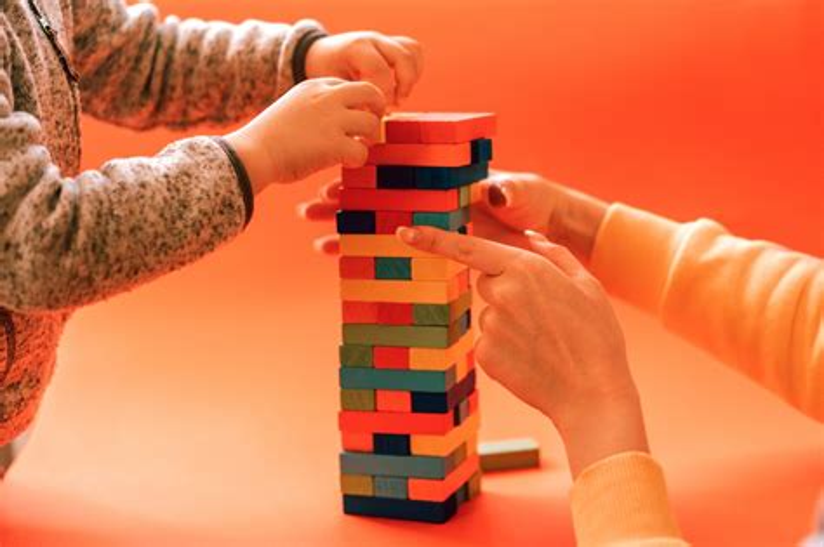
In camera coordinates, pixel (348, 249) has a depth of 1.36 metres.
The yellow wooden block at (400, 290) lies at a distance from the jenga tower at (411, 322) of about 0.02 metres.
Measured from the camera, the red wooden block at (400, 200) is 1.35 metres away.
Seen from the camera, the green wooden block at (402, 464) lies at a depth of 1.37 metres.
